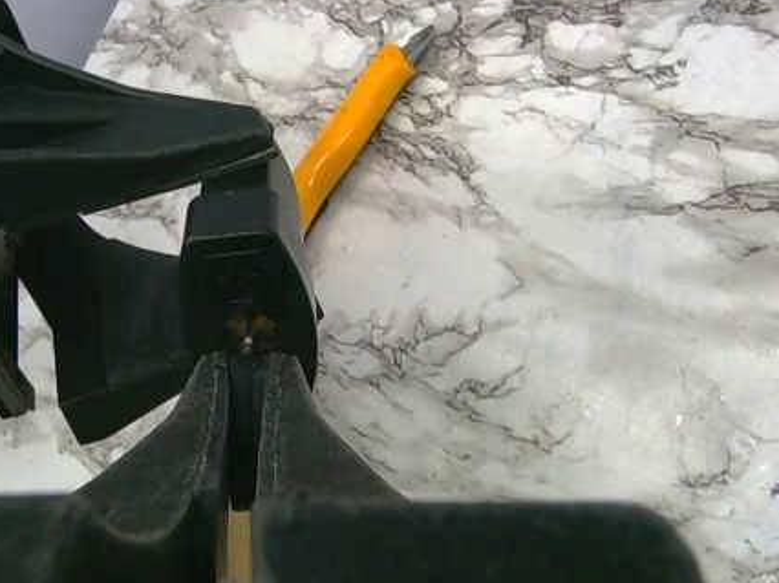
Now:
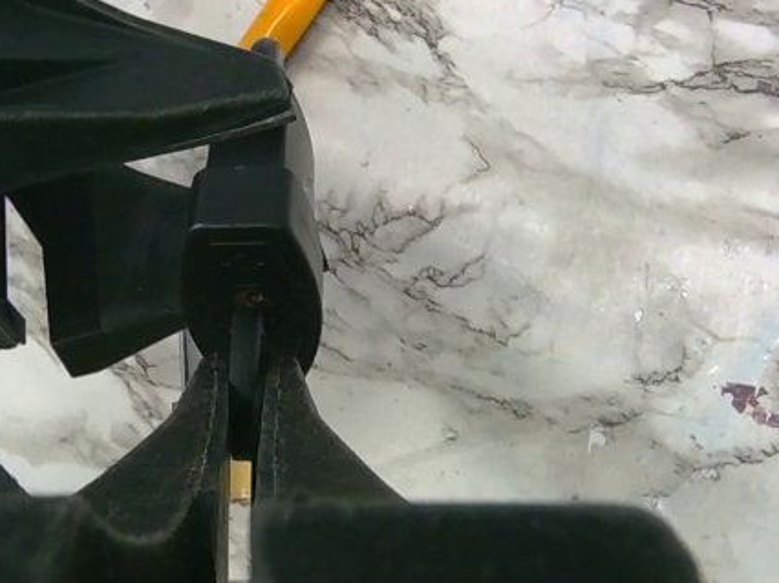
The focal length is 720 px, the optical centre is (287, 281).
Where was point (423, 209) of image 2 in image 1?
[462, 324]
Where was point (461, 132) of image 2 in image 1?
[495, 253]
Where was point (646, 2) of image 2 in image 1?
[658, 136]
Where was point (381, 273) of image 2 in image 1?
[423, 386]
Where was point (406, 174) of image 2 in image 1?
[445, 293]
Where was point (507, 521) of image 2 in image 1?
on the gripper
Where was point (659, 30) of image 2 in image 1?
[672, 159]
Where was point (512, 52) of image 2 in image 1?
[539, 182]
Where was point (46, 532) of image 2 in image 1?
on the gripper
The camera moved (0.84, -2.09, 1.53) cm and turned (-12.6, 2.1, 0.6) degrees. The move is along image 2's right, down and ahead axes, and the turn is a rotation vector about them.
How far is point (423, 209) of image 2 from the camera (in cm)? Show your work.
In image 1: (462, 324)
Lens distortion: small
With the camera's turn undone = (462, 324) rotated by (12.6, -2.1, -0.6) degrees = (436, 163)
Disparity in y = 163 - 209 = -46 px
Pixels from centre = 163 - 281 = -118 px
Depth = (focal length * move down - pixels from centre * move ahead) / disparity = (720 * (-2.09) - (-118) * 1.53) / (-46) = (-1504.8 - (-180.54)) / (-46) = -1324.26 / (-46) = 28.8 cm
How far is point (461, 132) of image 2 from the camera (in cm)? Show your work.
In image 1: (495, 253)
Lens distortion: small
With the camera's turn undone = (495, 253) rotated by (12.6, -2.1, -0.6) degrees = (472, 89)
Disparity in y = 89 - 132 = -43 px
Pixels from centre = 89 - 281 = -192 px
Depth = (focal length * move down - pixels from centre * move ahead) / disparity = (720 * (-2.09) - (-192) * 1.53) / (-43) = (-1504.8 - (-293.76)) / (-43) = -1211.04 / (-43) = 28.2 cm
